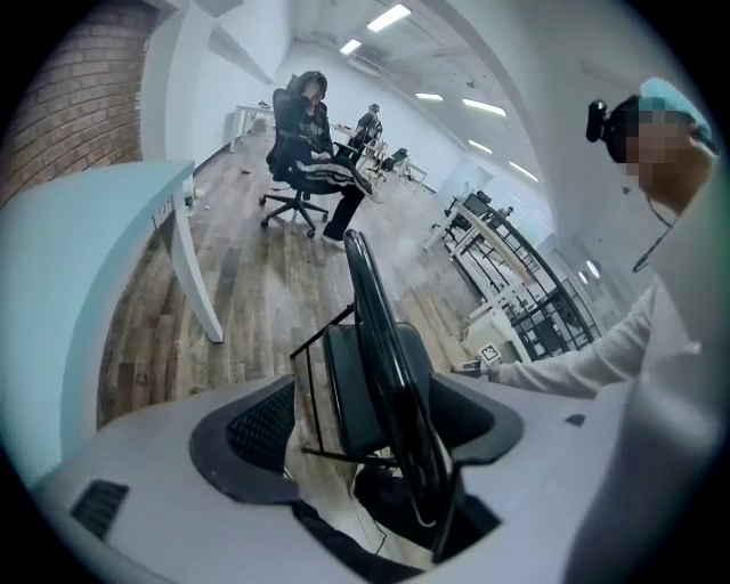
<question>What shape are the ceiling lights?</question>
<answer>They are long, thin rectangles.</answer>
<question>Estimate how far the point at (412, 222) lies from the office chair located at (278, 151) in the physical scene. (in centimeters)</question>
<answer>Roughly 251 cm in a straight line.</answer>
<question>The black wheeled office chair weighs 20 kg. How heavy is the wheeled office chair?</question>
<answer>20 kg</answer>
<question>What's the extra depth of the point at (451, 277) beyond the point at (229, 358) in centimeters?</question>
<answer>Estimated 160 cm.</answer>
<question>Camera distance of the office chair located at (278, 151) in centimeters?</question>
<answer>Roughly 97 cm from the viewpoint.</answer>
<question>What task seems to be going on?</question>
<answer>Someone seems to be handling or moving a black folding chair with a gripper.</answer>
<question>The point at (415, 258) vs the point at (448, 346): is the first one farther from the camera? Return a boolean.</question>
<answer>True</answer>
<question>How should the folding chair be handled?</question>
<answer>Grip the frame firmly, avoid pinching fingers.</answer>
